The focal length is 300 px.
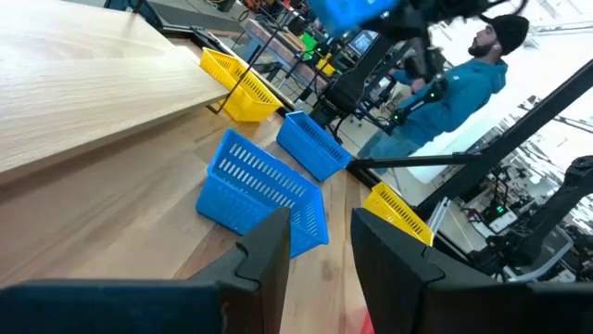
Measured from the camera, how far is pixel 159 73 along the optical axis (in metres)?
0.389

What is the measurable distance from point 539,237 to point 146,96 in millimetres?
926

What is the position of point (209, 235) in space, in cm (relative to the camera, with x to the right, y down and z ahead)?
(-9.0, 6.6, 30.3)

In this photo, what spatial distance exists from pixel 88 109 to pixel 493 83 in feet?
6.144

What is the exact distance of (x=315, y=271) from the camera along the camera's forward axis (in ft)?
1.223

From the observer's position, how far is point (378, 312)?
0.265 ft

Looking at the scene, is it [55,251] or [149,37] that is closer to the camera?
[55,251]

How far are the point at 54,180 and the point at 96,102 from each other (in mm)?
77

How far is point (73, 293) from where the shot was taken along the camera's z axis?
0.034m

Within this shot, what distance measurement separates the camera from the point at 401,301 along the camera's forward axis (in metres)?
0.067

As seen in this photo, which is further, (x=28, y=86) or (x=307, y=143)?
(x=307, y=143)

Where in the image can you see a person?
[463,75]

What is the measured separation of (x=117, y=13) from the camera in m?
0.445

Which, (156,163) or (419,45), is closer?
(156,163)

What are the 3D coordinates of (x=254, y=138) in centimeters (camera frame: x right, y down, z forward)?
(-7.9, -5.6, 53.8)

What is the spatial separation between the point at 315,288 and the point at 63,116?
0.297 m

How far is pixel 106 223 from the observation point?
0.240 metres

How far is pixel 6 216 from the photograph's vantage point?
19.8cm
